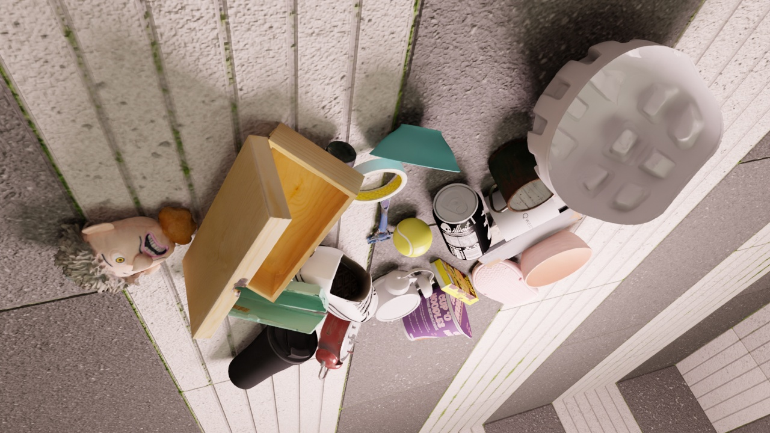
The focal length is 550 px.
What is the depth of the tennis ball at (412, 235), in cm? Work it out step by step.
Edges: (392, 237), (432, 237)
True size across the line of sight: about 6.7 cm
Size in the image = 432 - 392 = 40 px
Distance = focal length * true size / size in the image = 550 * 6.7 / 40 = 92.1 cm
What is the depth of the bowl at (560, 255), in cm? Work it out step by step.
Edges: (523, 277), (586, 243)
True size across the line of sight: about 14.8 cm
Size in the image = sqrt((586 - 523)^2 + (277 - 243)^2) = 72 px
Distance = focal length * true size / size in the image = 550 * 14.8 / 72 = 113.1 cm
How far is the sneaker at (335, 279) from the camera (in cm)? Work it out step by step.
Edges: (307, 259), (374, 313)
True size across the line of sight: about 14.5 cm
Size in the image = sqrt((374 - 307)^2 + (313 - 259)^2) = 86 px
Distance = focal length * true size / size in the image = 550 * 14.5 / 86 = 92.7 cm
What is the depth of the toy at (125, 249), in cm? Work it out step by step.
Edges: (54, 260), (192, 237)
True size across the line of sight: about 18.1 cm
Size in the image = sqrt((192 - 54)^2 + (260 - 237)^2) = 140 px
Distance = focal length * true size / size in the image = 550 * 18.1 / 140 = 71.1 cm
